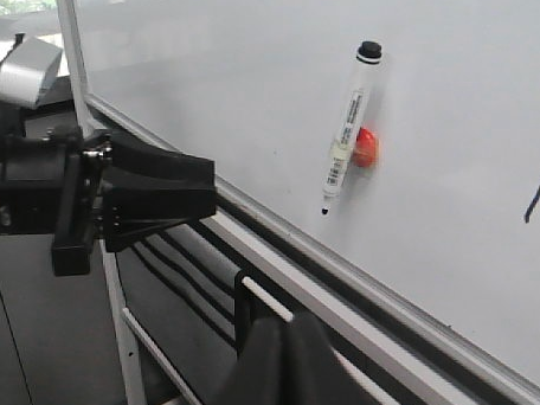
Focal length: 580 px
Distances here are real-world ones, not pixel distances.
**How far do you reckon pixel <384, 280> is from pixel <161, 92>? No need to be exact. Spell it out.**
Thirty-five centimetres

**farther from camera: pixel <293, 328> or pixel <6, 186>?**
Pixel <6, 186>

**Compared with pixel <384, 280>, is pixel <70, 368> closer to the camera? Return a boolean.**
False

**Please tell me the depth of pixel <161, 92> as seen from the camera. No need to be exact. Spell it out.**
Sixty-five centimetres

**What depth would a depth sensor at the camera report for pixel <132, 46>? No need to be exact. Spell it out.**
Sixty-eight centimetres

